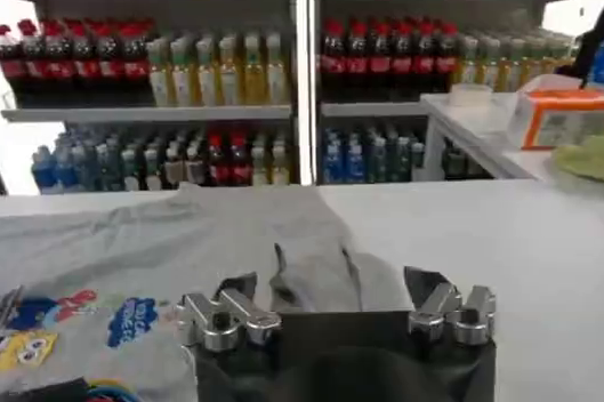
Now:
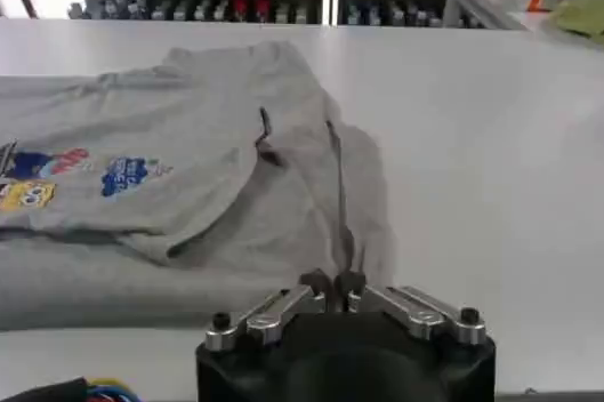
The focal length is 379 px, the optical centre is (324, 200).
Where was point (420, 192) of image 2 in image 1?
out of view
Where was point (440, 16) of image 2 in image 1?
[421, 141]
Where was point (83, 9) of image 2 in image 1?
[51, 152]
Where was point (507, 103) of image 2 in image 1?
[549, 311]
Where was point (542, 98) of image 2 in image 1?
[595, 297]
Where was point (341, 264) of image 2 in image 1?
out of view
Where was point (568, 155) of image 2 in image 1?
out of view
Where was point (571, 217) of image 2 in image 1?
out of view
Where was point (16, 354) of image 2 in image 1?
out of view
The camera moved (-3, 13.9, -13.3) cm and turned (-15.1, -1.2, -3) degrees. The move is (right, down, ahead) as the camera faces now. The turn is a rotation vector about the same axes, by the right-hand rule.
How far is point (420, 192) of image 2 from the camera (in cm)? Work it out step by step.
In image 1: out of view, so can't triangulate
Estimated depth ~ 33.0 cm
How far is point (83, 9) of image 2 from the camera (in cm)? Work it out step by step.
In image 1: (51, 152)
Lens distortion: small
Without the rotation = (51, 152) rotated by (15.1, 1.2, 3) degrees = (48, 31)
Shift in x = 48 - 83 = -35 px
Pixels from centre = 48 - 324 = -276 px
Depth = (focal length * move right - pixels from centre * move ahead) / shift = (379 * (-3) - (-276) * (-13.3)) / (-35) = (-1137 - 3670.8) / (-35) = -4807.8 / (-35) = 137.4 cm
